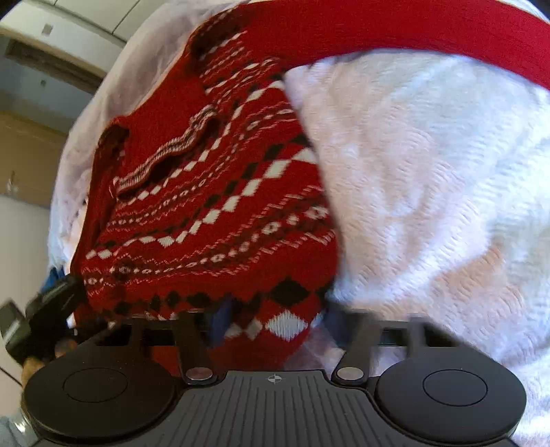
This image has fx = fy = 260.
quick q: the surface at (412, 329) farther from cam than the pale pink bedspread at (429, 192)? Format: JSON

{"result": false}

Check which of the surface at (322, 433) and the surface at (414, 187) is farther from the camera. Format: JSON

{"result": "surface at (414, 187)"}

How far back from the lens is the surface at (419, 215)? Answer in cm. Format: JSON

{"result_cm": 15.0}

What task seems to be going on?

Handling or folding knitwear

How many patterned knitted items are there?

There is one patterned knitted item.

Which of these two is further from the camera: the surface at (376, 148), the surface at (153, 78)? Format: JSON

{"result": "surface at (153, 78)"}

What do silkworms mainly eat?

Silkworms mainly eat mulberry leaves.

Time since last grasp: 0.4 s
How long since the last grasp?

0.4 s

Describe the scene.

A red knitted item with dark and light patterned bands lies on a pale quilted cover. Black gripper parts are visible along the bottom edge. The left side of the view is blurry.

